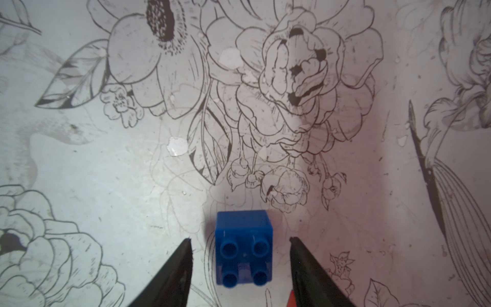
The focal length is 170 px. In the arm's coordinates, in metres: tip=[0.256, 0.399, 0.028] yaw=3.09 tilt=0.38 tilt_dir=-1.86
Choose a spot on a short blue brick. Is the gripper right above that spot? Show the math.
Short blue brick: at (243, 228)
Going straight down, the gripper lands at: (242, 248)
Error right in the image ≈ 0.000 m
Error up in the image ≈ 0.012 m
Image right, in the arm's axes = (cos(yaw), sin(yaw)) = (cos(3.09), sin(3.09)) = (-0.999, 0.052)
Image up, in the arm's axes = (-sin(yaw), cos(yaw)) = (-0.052, -0.999)
Move = error right × image right + error up × image up = 0.000 × (-0.999, 0.052) + 0.012 × (-0.052, -0.999) = (-0.001, -0.012) m
New position = tip + move = (0.256, 0.399) + (-0.001, -0.012) = (0.255, 0.387) m
Length of the move = √((-0.001)² + (-0.012)²) = 0.012 m
Lined up (within 0.02 m)? 0.012 < 0.02, so yes
